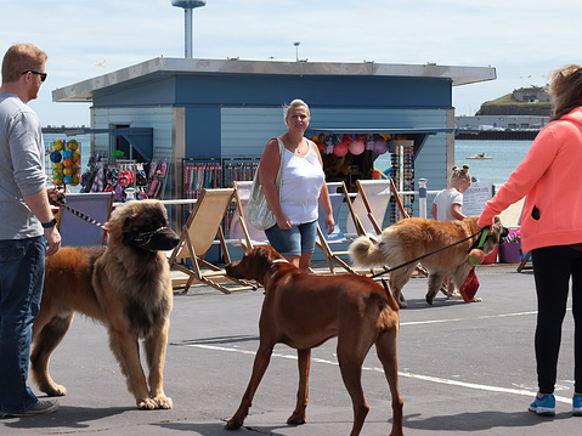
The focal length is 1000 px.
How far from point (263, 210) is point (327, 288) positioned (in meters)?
3.02

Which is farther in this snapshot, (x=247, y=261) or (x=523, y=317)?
(x=523, y=317)

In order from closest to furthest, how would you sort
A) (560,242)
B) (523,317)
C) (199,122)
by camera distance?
1. (560,242)
2. (523,317)
3. (199,122)

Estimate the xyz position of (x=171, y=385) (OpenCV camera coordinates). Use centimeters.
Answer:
(-81, 115, 685)

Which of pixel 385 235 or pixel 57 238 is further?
pixel 385 235

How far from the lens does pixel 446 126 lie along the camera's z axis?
20.3 meters

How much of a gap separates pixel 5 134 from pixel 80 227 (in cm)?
568

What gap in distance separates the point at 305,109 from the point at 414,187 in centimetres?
1198

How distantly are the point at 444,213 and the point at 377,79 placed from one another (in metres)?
7.30

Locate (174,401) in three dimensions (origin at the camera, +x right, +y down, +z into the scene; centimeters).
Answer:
(-74, 116, 634)

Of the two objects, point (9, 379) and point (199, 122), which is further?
point (199, 122)

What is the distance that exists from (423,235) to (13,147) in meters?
6.18

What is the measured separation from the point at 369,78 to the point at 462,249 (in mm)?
8633

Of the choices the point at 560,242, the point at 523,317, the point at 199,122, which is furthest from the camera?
the point at 199,122

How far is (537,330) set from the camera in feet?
19.6

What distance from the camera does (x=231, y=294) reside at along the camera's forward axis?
12474 mm

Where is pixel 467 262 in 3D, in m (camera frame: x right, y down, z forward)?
(1.99, 0.51, 11.29)

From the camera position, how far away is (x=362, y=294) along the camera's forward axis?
5126mm

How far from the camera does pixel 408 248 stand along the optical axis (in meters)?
10.8

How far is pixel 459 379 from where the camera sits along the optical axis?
707 cm

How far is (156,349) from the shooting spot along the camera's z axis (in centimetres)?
620

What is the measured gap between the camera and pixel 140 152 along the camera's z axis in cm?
1909

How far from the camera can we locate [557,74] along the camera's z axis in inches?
237
